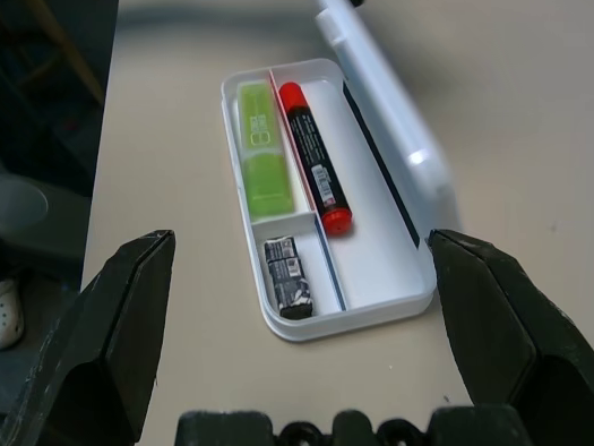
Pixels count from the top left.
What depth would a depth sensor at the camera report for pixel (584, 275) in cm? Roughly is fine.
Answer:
About 22 centimetres.
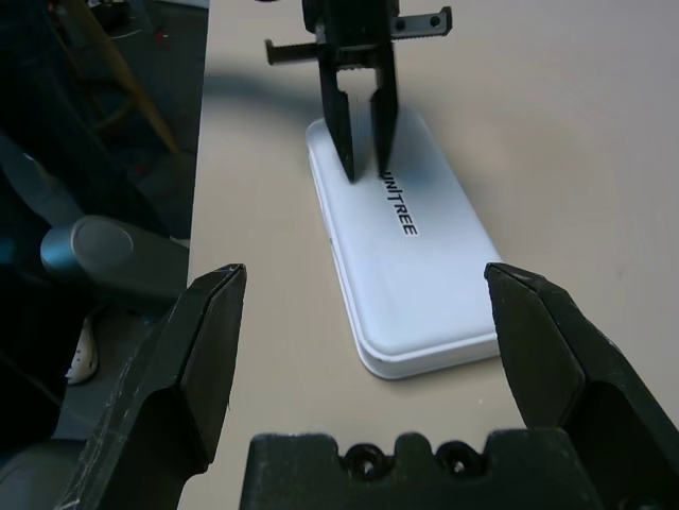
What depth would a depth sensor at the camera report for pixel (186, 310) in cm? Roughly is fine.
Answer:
About 10 centimetres.
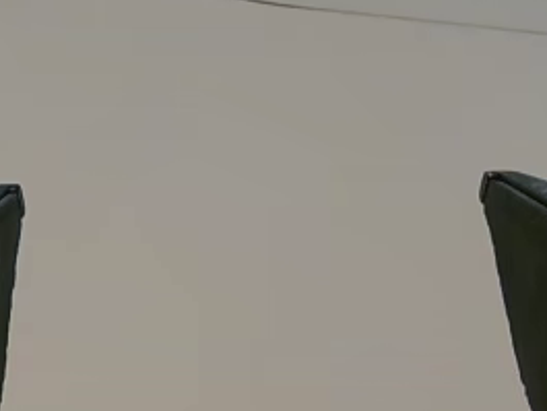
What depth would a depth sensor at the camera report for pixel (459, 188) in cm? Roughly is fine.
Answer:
About 32 centimetres.
